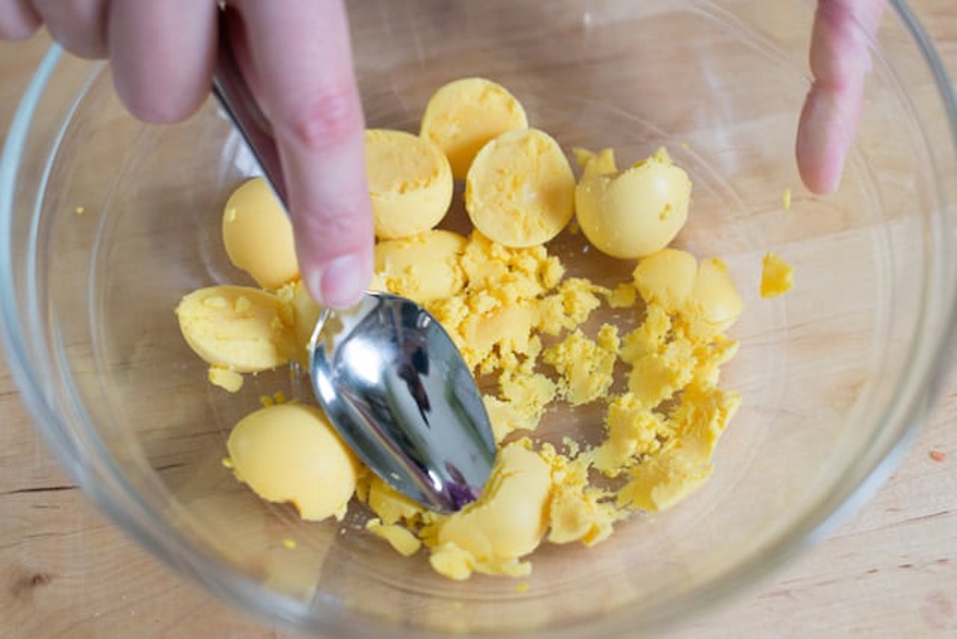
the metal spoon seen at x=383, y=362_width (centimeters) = 3
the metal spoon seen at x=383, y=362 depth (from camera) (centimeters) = 34
